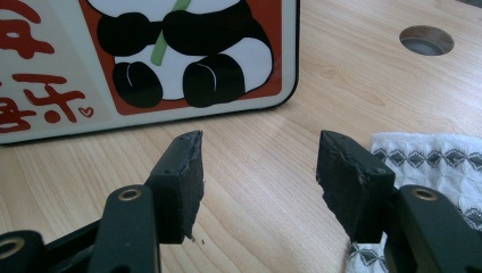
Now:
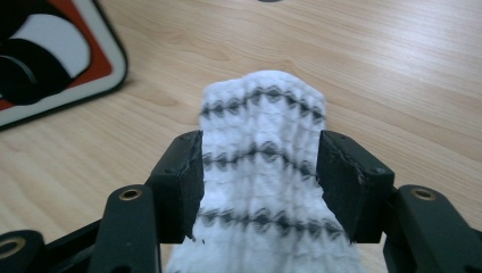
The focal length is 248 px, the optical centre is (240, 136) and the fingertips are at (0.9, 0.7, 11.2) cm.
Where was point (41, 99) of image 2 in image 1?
[212, 105]
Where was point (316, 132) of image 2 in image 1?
out of view
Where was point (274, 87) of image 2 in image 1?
[477, 154]
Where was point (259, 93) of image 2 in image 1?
[459, 157]
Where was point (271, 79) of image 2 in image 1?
[472, 145]
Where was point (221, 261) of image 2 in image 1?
out of view
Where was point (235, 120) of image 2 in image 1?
[415, 173]
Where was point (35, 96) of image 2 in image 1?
[209, 101]
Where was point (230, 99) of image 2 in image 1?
[412, 152]
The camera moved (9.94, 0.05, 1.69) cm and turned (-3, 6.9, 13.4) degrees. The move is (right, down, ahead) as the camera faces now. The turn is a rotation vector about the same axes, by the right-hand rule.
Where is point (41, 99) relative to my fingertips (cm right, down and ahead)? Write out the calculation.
In image 1: (212, 105)
Lens distortion: small
Without the rotation = (212, 105) rotated by (3, -6.9, -13.4) degrees = (173, 102)
Shift in x = 173 - 41 = 132 px
Pixels from centre = 173 - 240 = -67 px
Depth = (focal length × move right - pixels from centre × move ahead) / shift = (248 × 9.94 - (-67) × 1.69) / 132 = (2465.12 - (-113.23)) / 132 = 2578.35 / 132 = 19.5 cm
Right of the camera ≈ -15.8 cm
Down from the camera ≈ -2.9 cm
Offset = (right, down, depth) - fingertips = (-15.8, -2.9, 19.5) - (0.9, 0.7, 11.2) = (-16.7, -3.6, 8.3) cm
Is that point where the fingertips would close? no
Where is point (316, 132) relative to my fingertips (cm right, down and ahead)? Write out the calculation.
In image 1: out of view, so can't triangulate
Depth by eye ≈ 14.6 cm
Right of the camera = (x - centre x) × depth / focal length = (316 - 240) × 14.6 / 248 = 4.5 cm
Down from the camera = (y - centre y) × depth / focal length = (132 - 136) × 14.6 / 248 = -0.2 cm
Offset = (right, down, depth) - fingertips = (4.5, -0.2, 14.6) - (0.9, 0.7, 11.2) = (3.6, -0.9, 3.4) cm
Is that point where the fingertips would close? no
